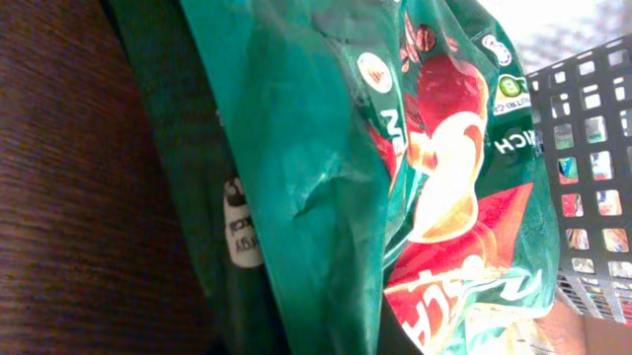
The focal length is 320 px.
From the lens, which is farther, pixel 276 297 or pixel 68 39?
pixel 68 39

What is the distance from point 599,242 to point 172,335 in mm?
314

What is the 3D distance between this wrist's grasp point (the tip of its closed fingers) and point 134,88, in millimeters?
83

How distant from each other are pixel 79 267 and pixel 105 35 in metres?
0.067

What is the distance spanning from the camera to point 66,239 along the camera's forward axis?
0.269ft

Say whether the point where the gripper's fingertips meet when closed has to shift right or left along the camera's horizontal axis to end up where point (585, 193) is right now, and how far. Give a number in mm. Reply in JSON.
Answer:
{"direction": "right", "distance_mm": 228}

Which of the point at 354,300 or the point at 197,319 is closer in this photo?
the point at 354,300

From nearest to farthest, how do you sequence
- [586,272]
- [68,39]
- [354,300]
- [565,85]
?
[354,300] → [68,39] → [586,272] → [565,85]

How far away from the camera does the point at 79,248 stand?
3.29 inches

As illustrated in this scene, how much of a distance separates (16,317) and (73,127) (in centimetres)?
4.8

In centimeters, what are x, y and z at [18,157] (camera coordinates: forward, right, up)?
(7.7, -7.3, 0.5)

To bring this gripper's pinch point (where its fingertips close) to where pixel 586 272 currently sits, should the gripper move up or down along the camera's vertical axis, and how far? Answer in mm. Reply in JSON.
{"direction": "down", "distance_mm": 48}

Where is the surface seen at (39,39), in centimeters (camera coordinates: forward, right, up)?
(8.3, -7.3, 3.6)

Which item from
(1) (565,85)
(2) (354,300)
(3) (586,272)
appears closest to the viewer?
(2) (354,300)

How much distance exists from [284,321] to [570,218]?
0.307 m

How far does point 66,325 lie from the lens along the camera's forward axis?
8.0cm

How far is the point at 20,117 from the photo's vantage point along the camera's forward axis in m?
0.079

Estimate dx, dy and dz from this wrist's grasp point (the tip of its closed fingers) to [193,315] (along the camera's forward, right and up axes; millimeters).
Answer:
(7, -39, -10)

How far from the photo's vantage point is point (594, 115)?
281mm

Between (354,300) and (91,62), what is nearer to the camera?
(354,300)

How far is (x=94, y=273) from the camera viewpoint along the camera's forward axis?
8.5 cm

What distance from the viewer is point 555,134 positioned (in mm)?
302

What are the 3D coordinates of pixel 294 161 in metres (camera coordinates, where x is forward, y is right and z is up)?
(0.070, -0.005, 0.004)

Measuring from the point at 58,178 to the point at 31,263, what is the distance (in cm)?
2.1

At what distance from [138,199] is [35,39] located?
0.049m

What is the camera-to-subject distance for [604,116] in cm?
27.5

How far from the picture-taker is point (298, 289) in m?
0.064
